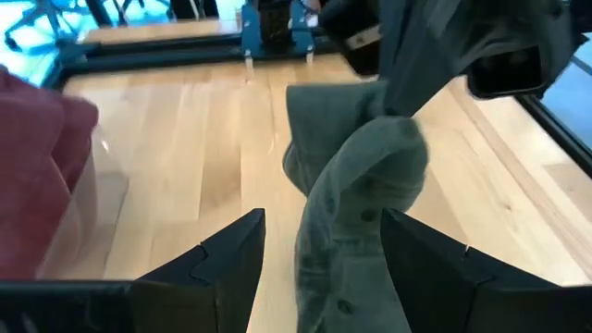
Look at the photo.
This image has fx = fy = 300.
Input: is point column 455, row 266 more distant from the lens than point column 448, row 45
(A) No (B) Yes
Output: A
Input: Does the camera see point column 516, row 169 from a shorter distance than point column 158, row 306?
(A) Yes (B) No
Output: B
Input: How far is point column 158, row 306 from point column 448, row 45?
(A) 0.210 m (B) 0.308 m (C) 0.143 m (D) 0.452 m
Output: C
Input: Compute the depth of point column 449, row 277 in camera coordinates.
(A) 0.030 m (B) 0.066 m (C) 0.044 m
Output: B
Input: Could you estimate how far point column 358, row 36 is from the camera?
(A) 0.213 m (B) 0.110 m (C) 0.413 m
Output: A
Input: How much distance separates the camera from point column 55, row 133?
(A) 0.240 m (B) 0.497 m
Output: A
